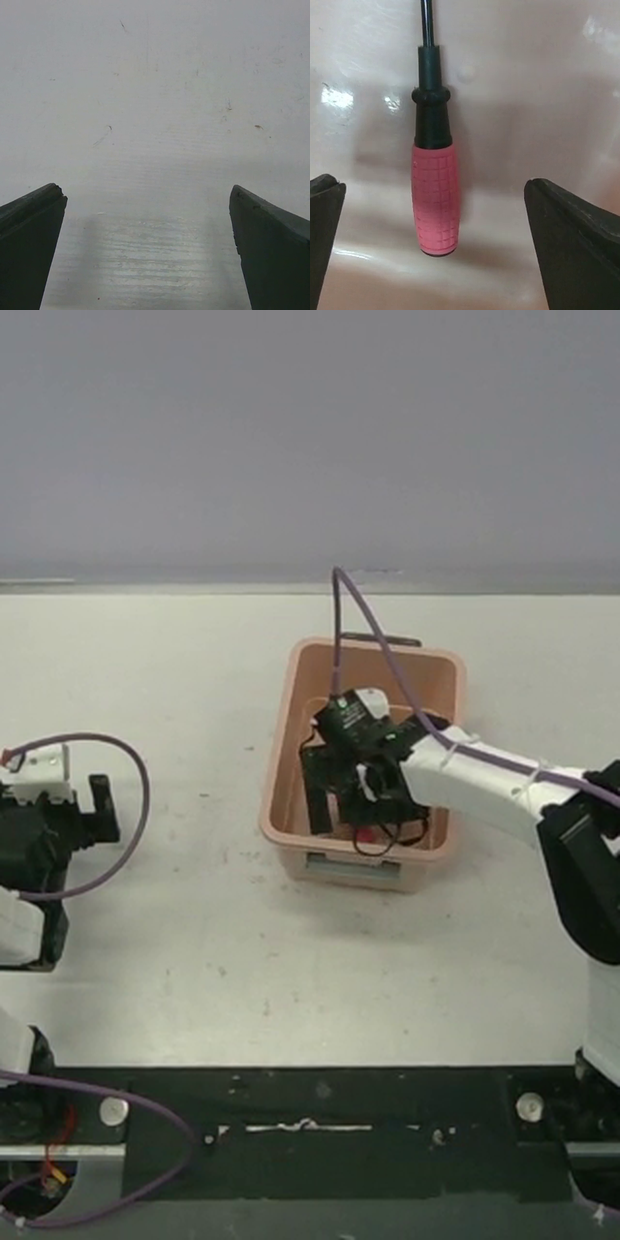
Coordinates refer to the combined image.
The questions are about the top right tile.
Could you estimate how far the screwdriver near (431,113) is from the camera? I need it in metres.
0.141 metres.

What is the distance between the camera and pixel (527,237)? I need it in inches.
7.2 inches.

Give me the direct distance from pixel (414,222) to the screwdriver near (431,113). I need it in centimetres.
6.4 centimetres.

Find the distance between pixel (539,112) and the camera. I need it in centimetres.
14.7 centimetres.

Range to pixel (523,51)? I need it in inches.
5.3 inches.

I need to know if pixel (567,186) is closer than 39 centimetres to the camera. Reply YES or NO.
YES.

